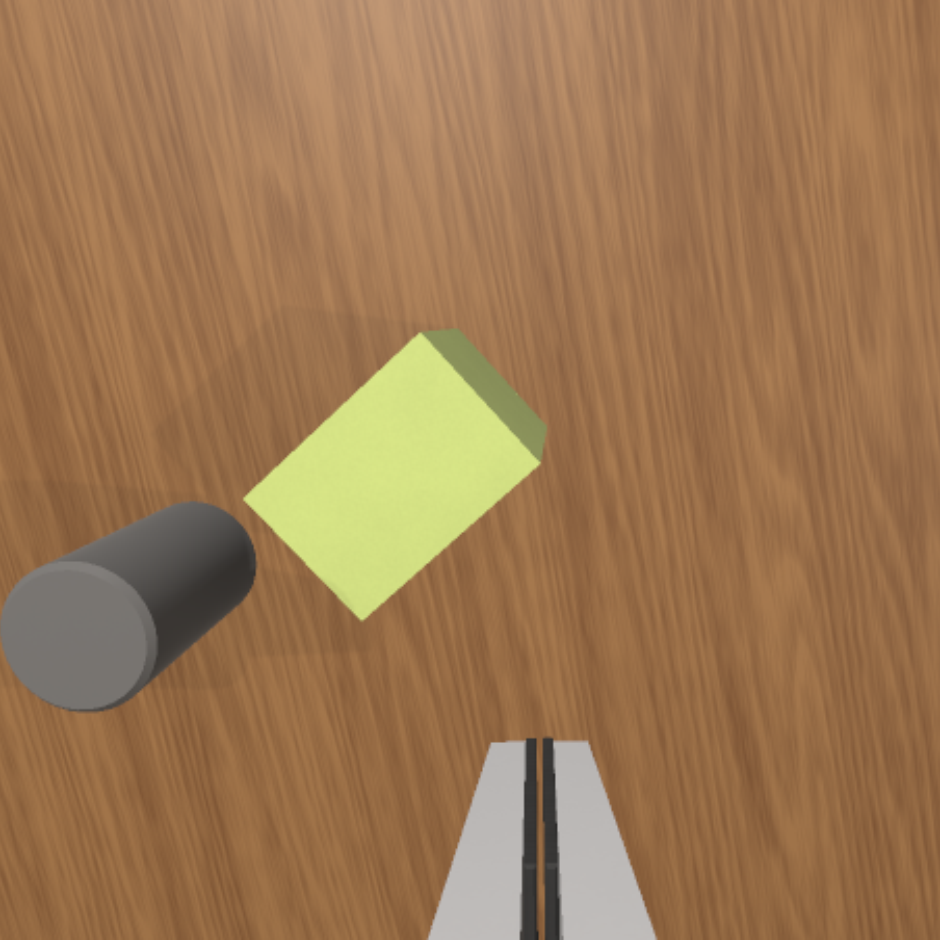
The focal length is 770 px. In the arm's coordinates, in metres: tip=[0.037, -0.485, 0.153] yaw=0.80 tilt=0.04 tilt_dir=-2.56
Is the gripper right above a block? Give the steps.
Block: pixel (402, 468)
Going straight down, the gripper lands at: (548, 635)
Offset right in the picture ≈ -0.026 m
Offset up in the picture ≈ 0.054 m
Picture right, in the arm's axes = (cos(yaw), sin(yaw)) = (cos(0.80), sin(0.80)) = (0.697, 0.717)
Picture up, in the arm's axes = (-sin(yaw), cos(yaw)) = (-0.717, 0.697)
Move = offset right × picture right + offset up × picture up = -0.026 × (0.697, 0.717) + 0.054 × (-0.717, 0.697) = (-0.057, 0.019) m
New position = tip + move = (0.037, -0.485) + (-0.057, 0.019) = (-0.020, -0.466) m
Distance to move = √((-0.057)² + 0.019²) = 0.060 m
Lined up (within 0.02 m)? 0.060 ≥ 0.02, so no
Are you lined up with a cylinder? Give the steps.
Cylinder: pixel (125, 606)
Going straight down, the gripper lands at: (548, 635)
Offset right in the picture ≈ -0.080 m
Offset up in the picture ≈ 0.028 m
Picture right, in the arm's axes = (cos(yaw), sin(yaw)) = (cos(0.80), sin(0.80)) = (0.697, 0.717)
Picture up, in the arm's axes = (-sin(yaw), cos(yaw)) = (-0.717, 0.697)
Move = offset right × picture right + offset up × picture up = -0.080 × (0.697, 0.717) + 0.028 × (-0.717, 0.697) = (-0.076, -0.038) m
New position = tip + move = (0.037, -0.485) + (-0.076, -0.038) = (-0.039, -0.523) m
Distance to move = √((-0.076)² + (-0.038)²) = 0.085 m
Lined up (within 0.02 m)? 0.085 ≥ 0.02, so no
